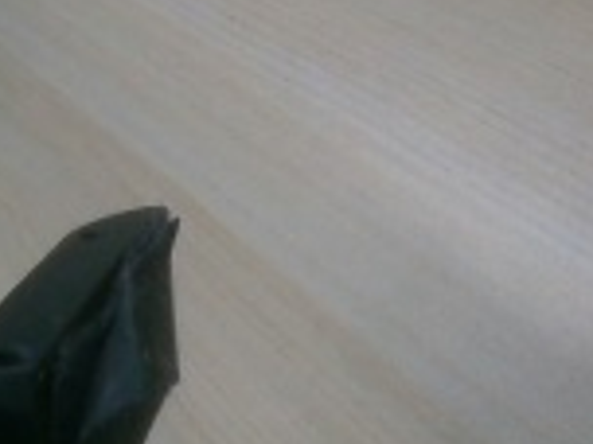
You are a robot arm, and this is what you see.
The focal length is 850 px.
distance camera pixel x=5, y=33
In cm, please. Reply in plain English.
=> 22.6 cm or so.
am i right that pixel x=477, y=434 is further from camera than pixel x=204, y=371
Return a boolean.
=> False
I'd like the distance from the camera to pixel x=52, y=216. In cm, please. Reply in plain English.
=> Roughly 18.9 cm from the viewpoint.
How far are pixel x=275, y=403 and pixel x=477, y=434 from each other? In cm, please. Reply in plain English.
=> Best guess: 3.6 cm.
What's the depth to pixel x=548, y=278? In cm, please. Reply in plain English.
=> I'd estimate 13.8 cm.
How far off is pixel x=204, y=371 from pixel x=548, y=278? In cm, please. Reply in plain English.
=> Around 6.3 cm, point to point.
